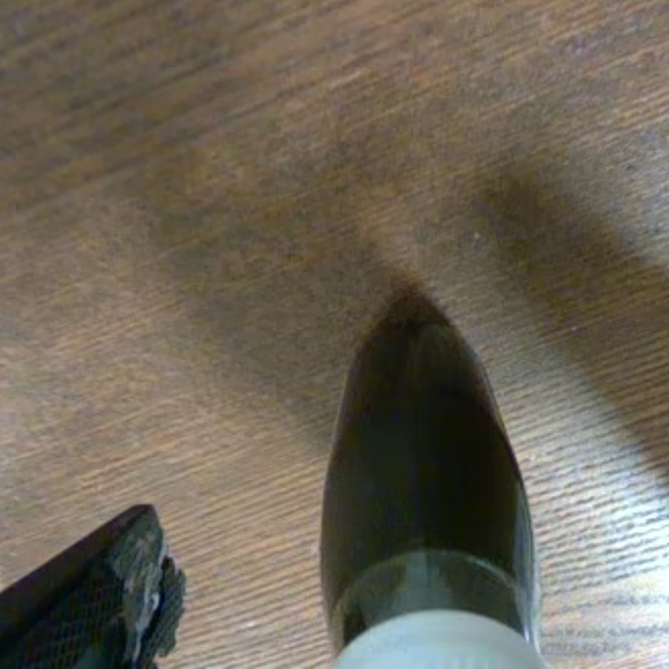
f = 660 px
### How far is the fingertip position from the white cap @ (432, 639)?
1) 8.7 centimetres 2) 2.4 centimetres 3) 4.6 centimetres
2

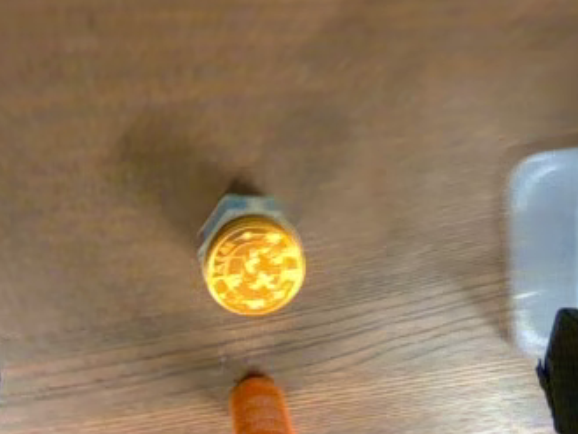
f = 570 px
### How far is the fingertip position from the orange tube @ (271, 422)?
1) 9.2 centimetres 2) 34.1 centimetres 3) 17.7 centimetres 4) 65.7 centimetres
3

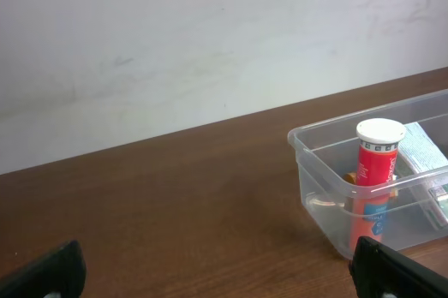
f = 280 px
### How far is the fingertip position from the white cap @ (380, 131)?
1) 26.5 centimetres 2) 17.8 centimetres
2

